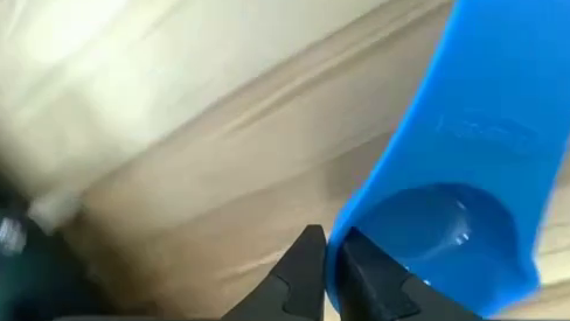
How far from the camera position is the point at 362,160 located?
114mm

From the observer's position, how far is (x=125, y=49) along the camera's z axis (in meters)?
0.12

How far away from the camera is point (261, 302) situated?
0.06 m

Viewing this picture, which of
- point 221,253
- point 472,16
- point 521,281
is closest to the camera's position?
point 472,16

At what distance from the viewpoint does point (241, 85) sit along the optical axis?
0.376 feet

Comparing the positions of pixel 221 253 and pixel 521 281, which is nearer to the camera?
pixel 521 281

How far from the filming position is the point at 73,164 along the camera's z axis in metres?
0.14

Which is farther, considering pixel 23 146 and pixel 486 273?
pixel 23 146

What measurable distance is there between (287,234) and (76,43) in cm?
9.2

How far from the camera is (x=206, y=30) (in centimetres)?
11.1

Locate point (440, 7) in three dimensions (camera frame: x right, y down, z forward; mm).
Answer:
(39, -38, 94)

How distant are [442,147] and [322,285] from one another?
0.173 ft

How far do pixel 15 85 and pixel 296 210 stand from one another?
10.7 cm

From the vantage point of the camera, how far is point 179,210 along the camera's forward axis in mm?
138

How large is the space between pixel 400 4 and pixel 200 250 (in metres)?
0.11

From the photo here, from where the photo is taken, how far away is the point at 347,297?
8.3cm

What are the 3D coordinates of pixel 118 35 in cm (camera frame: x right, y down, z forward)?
(-5.1, -3.8, 11.8)
